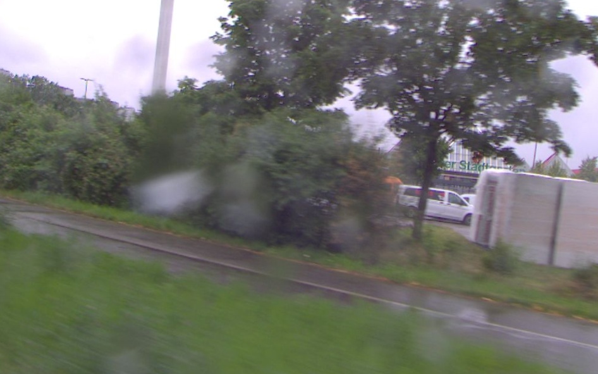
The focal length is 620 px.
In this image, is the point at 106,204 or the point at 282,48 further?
the point at 282,48

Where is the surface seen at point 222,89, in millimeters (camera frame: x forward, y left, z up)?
(22202, 2696, 3318)

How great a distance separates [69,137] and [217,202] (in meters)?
5.90

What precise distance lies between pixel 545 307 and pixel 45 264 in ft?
22.1

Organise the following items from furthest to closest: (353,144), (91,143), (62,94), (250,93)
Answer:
(62,94)
(250,93)
(91,143)
(353,144)

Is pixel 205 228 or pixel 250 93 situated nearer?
pixel 205 228

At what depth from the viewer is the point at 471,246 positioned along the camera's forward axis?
20.0m

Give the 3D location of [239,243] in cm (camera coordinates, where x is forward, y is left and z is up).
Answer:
(1208, 114, -105)

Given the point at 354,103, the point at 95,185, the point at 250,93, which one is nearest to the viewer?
the point at 95,185

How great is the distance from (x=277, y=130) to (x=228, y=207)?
1820 millimetres

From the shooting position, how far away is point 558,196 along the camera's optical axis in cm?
1776

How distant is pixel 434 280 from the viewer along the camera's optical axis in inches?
396

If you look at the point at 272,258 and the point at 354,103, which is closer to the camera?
the point at 272,258

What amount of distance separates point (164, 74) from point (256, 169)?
34.8m

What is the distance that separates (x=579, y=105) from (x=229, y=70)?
11371 millimetres

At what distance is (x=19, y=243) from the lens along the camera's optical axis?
284 inches

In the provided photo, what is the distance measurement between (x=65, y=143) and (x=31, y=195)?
182 cm

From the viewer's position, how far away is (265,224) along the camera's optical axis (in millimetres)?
13027

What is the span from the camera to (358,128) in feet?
38.9

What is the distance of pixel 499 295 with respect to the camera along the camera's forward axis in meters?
9.46

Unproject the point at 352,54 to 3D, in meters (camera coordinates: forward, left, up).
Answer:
(14.80, -1.27, 3.03)

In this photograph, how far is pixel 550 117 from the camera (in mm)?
16628

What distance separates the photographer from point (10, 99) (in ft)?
67.4
